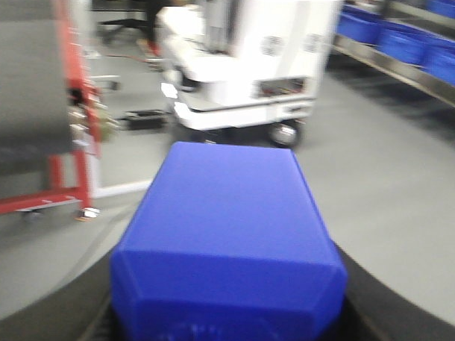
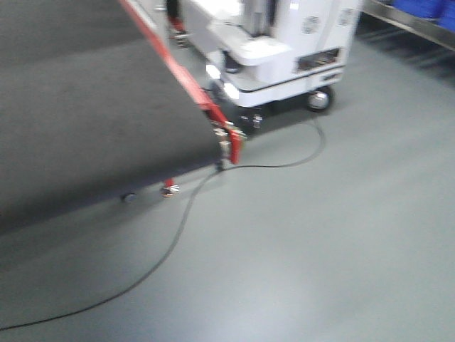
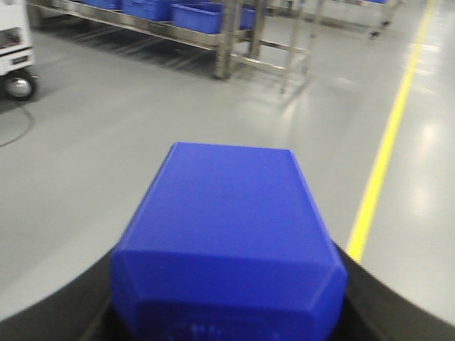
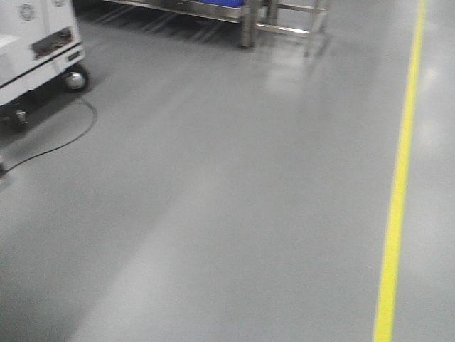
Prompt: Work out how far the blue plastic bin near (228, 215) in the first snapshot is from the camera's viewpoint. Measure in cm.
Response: Close to 9 cm.

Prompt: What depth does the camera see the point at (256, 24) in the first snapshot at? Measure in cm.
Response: That's 159 cm.

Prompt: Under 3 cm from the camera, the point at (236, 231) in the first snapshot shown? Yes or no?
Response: no

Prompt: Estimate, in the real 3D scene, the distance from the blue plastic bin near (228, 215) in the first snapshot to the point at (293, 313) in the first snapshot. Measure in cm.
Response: Around 3 cm.

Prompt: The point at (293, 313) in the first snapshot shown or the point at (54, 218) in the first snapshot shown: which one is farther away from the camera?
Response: The farther one is the point at (54, 218) in the first snapshot shown.

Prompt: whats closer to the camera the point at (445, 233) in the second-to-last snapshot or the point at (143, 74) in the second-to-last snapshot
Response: Going with the point at (445, 233) in the second-to-last snapshot.

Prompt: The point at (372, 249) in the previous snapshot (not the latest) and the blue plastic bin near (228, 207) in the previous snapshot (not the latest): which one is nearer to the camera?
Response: Looks like the blue plastic bin near (228, 207) in the previous snapshot (not the latest).

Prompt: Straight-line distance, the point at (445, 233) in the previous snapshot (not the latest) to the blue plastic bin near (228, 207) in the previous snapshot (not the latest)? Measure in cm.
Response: 188 cm

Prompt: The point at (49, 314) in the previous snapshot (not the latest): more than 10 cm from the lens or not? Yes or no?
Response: no

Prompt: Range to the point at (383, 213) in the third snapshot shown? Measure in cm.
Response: Looks like 175 cm.

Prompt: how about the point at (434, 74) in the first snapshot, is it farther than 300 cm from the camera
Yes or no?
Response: no

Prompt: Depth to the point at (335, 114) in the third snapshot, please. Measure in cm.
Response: Somewhere near 259 cm.

